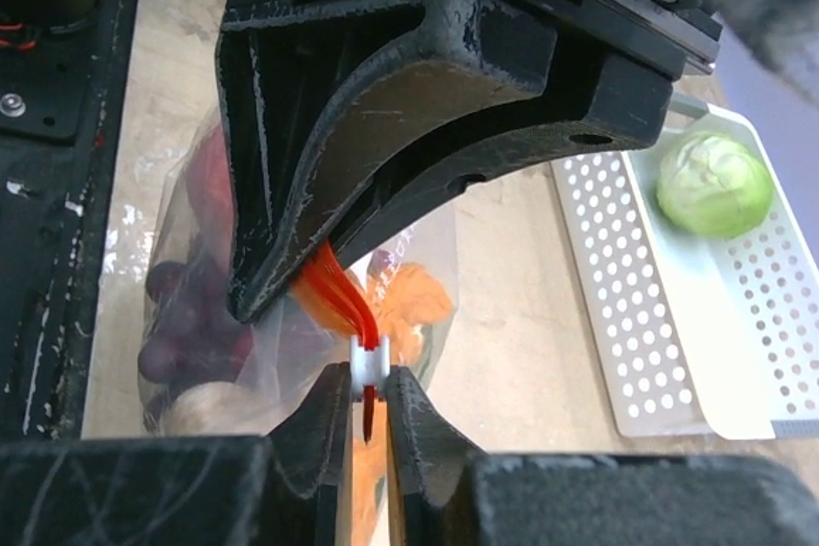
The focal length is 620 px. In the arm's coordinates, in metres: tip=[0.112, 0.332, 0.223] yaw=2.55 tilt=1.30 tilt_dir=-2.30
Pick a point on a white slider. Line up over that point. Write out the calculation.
White slider: pixel (370, 363)
Where the gripper would land: (187, 489)
Offset right in the picture ≈ -0.004 m
Offset up in the picture ≈ 0.000 m
Picture right, in the arm's axes = (cos(yaw), sin(yaw)) = (cos(2.55), sin(2.55)) = (-0.830, 0.558)
Picture up, in the arm's axes = (-sin(yaw), cos(yaw)) = (-0.558, -0.830)
Move = offset right · picture right + offset up · picture up = -0.004 · (-0.830, 0.558) + 0.000 · (-0.558, -0.830) = (0.003, -0.002) m
Target = tip + move = (0.112, 0.332) + (0.003, -0.002) = (0.115, 0.330) m
Length of the move = √(0.003² + (-0.002)²) = 0.004 m
Lined up to begin with (within 0.02 m)? 0.004 < 0.02, so yes
